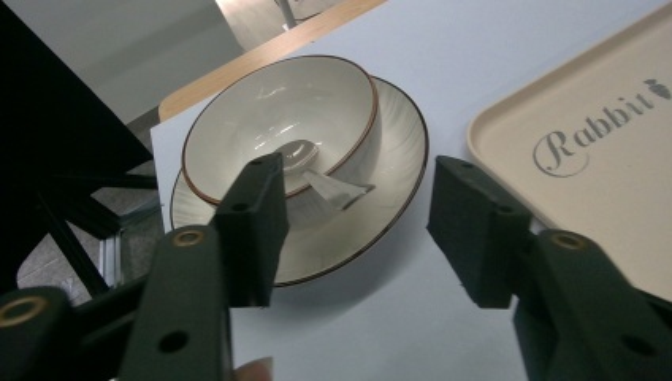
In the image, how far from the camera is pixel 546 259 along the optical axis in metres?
0.068

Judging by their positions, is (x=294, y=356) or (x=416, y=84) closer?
(x=294, y=356)

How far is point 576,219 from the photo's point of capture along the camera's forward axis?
0.180m

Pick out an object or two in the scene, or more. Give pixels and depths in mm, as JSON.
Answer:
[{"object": "beige tray", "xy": [603, 135], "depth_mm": 206}, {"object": "cream bowl", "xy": [262, 126], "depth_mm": 231}, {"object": "spoon", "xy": [320, 180], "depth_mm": 152}, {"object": "matching plate", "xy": [397, 159], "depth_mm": 227}]

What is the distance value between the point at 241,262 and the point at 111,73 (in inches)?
67.11

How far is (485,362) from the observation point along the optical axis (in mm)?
155

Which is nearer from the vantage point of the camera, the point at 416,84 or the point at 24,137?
the point at 416,84

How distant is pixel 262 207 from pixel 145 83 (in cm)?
172.2

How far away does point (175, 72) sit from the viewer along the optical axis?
61.23 inches

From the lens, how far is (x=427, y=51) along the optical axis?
0.310 metres

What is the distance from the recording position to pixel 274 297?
204mm

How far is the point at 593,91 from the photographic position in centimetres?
22.8

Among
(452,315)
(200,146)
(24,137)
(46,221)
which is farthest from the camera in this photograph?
(46,221)

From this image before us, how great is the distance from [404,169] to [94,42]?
159.7 cm

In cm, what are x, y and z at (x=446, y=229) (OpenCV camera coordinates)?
(3.3, 1.2, 10.0)

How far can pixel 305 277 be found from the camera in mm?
175

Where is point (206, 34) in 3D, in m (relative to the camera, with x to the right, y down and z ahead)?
(-0.573, -0.699, 1.532)

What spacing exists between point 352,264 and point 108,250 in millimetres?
1298
